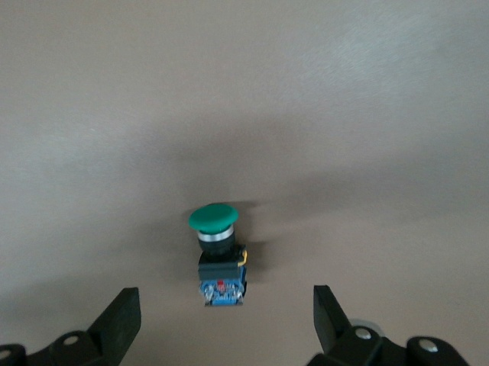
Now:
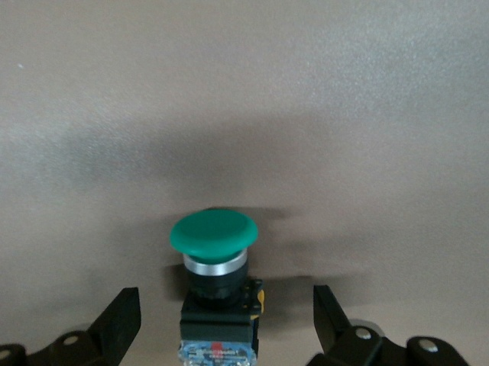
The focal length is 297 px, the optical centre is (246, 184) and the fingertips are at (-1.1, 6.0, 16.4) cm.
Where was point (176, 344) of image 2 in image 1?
[197, 283]
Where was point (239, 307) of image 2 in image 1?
[232, 259]
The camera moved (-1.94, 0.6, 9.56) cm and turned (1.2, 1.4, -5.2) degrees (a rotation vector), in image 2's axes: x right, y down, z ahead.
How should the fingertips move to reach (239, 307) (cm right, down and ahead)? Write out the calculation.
Match in image 1: (232, 259)
Lens distortion: small
Corrected for the turn = (232, 259) rotated by (-1.2, -1.4, 5.2) degrees = (218, 264)
Shift in y = 264 − 307 = -43 px
Pixels from centre = 264 − 184 = 80 px
Depth = (focal length × move down − pixels from centre × move ahead) ÷ shift = (297 × 0.6 − 80 × 9.56) ÷ (-43) = (178.2 − 764.8) ÷ (-43) = -586.6 ÷ (-43) = 13.6 cm
Right of the camera = (x − centre x) × depth ÷ focal length = (239 − 246) × 13.6 ÷ 297 = -0.3 cm
Down from the camera = (y − centre y) × depth ÷ focal length = (307 − 184) × 13.6 ÷ 297 = 5.6 cm
From the fingertips = (right, down, depth) − fingertips = (-0.3, 5.6, 13.6) − (-1.1, 6.0, 16.4) = (0.8, -0.4, -2.8) cm
If I closed now, would that point be between the fingertips? maybe
